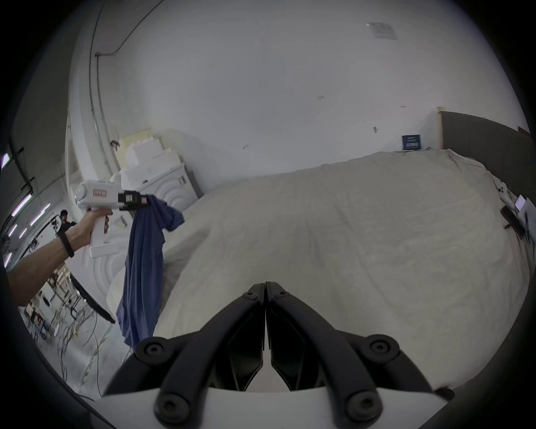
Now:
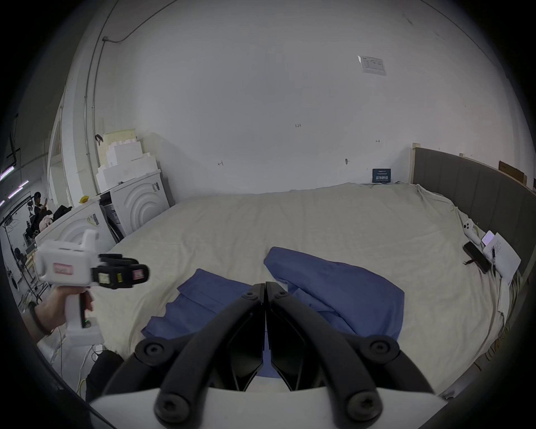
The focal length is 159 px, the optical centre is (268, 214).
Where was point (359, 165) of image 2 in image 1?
[388, 133]
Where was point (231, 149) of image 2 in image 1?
[254, 131]
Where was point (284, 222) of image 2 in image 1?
[325, 196]
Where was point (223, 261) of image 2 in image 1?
[267, 241]
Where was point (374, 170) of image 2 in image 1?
[404, 137]
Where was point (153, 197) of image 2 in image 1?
[181, 191]
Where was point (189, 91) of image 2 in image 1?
[199, 81]
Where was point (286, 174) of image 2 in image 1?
[315, 149]
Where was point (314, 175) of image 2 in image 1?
[343, 147]
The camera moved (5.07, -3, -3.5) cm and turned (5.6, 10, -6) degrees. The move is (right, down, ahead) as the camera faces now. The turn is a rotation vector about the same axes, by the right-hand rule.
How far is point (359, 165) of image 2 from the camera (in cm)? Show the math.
In image 1: (388, 133)
Lens distortion: too large to triangulate
Estimated depth ≈ 103.8 cm
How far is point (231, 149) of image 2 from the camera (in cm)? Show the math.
In image 1: (254, 131)
Lens distortion: too large to triangulate
Estimated depth ≈ 115.3 cm
